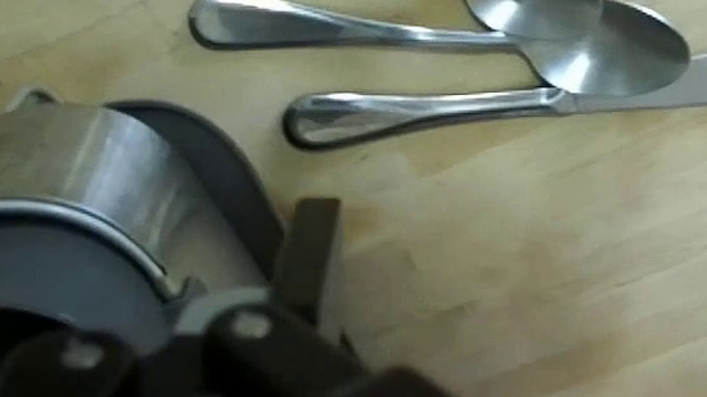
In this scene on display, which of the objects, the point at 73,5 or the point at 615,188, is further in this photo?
the point at 615,188

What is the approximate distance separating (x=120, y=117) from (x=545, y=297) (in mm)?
218

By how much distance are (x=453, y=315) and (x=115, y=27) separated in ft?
0.66

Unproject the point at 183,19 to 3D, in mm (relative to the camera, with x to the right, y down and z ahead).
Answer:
(-66, -70, 370)

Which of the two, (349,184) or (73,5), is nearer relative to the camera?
(73,5)

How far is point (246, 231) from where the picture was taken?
0.36 metres

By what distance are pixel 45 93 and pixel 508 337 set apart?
0.23 m

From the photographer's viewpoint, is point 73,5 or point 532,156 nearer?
point 73,5

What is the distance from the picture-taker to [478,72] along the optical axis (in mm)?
384

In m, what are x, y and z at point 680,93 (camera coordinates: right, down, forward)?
(0.138, -0.044, 0.387)

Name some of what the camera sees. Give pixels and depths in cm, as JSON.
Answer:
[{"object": "knife", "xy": [420, 113], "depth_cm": 39.0}, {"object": "spoon", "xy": [355, 23], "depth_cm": 37.1}]

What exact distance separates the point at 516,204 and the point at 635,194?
0.05 metres

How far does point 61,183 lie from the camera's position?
28.3cm

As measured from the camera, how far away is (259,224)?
36.0 cm

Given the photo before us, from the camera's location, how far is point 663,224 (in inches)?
16.62

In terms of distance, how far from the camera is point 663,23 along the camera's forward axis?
370mm

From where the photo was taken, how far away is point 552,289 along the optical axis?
0.44m

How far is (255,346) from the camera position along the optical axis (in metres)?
0.11
